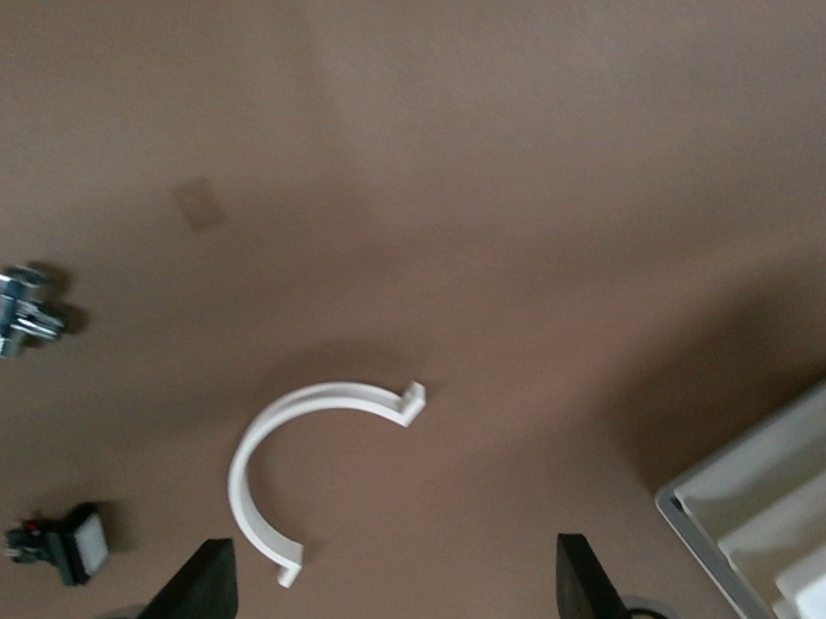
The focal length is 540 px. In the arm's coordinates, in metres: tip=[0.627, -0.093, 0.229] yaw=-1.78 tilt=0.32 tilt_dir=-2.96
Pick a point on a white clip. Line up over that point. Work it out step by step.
White clip: pixel (242, 482)
Where the gripper would land: (375, 305)
Offset right in the image ≈ -0.106 m
Offset up in the image ≈ -0.125 m
Image right, in the arm's axes = (cos(yaw), sin(yaw)) = (cos(-1.78), sin(-1.78)) = (-0.208, -0.978)
Image up, in the arm's axes = (-sin(yaw), cos(yaw)) = (0.978, -0.208)
Move = offset right · image right + offset up · image up = -0.106 · (-0.208, -0.978) + (-0.125) · (0.978, -0.208) = (-0.100, 0.130) m
New position = tip + move = (0.627, -0.093) + (-0.100, 0.130) = (0.527, 0.037) m
Length of the move = √((-0.100)² + 0.130²) = 0.164 m
Already lined up (within 0.02 m)? 0.164 ≥ 0.02, so no
